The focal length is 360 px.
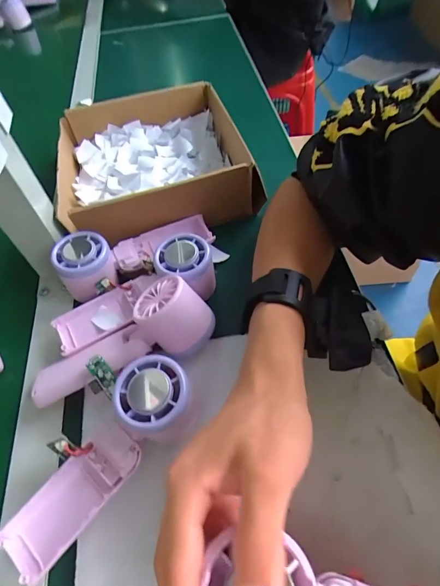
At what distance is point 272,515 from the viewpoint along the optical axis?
6.22 inches

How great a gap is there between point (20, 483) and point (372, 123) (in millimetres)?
387

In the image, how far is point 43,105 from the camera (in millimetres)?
952

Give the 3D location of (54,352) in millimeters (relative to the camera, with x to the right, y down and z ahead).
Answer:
(-161, 57, 350)

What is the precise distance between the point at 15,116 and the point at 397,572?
3.916 ft

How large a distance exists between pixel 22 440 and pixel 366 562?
283mm

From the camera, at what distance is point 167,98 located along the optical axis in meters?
0.492

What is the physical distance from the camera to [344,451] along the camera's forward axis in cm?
27.8

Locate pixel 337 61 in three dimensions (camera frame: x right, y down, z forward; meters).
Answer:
(0.501, -0.987, 1.538)

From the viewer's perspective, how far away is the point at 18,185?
315 millimetres

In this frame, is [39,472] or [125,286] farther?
[125,286]

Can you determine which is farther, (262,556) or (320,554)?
(320,554)

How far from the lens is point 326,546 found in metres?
0.252

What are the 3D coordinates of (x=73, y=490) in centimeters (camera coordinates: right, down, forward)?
(-10.5, 14.3, 26.0)

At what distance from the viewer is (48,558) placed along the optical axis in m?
0.239

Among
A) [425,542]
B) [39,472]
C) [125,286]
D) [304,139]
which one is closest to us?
[425,542]

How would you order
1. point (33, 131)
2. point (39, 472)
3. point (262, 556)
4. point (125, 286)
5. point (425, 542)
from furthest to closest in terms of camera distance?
point (33, 131)
point (125, 286)
point (39, 472)
point (425, 542)
point (262, 556)

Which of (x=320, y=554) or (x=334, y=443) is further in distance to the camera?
(x=334, y=443)

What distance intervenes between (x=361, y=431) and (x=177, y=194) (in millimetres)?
282

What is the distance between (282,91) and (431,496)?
4.495 ft

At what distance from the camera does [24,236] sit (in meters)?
0.360

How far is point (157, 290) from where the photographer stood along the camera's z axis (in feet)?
1.070

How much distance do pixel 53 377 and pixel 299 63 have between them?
1436mm
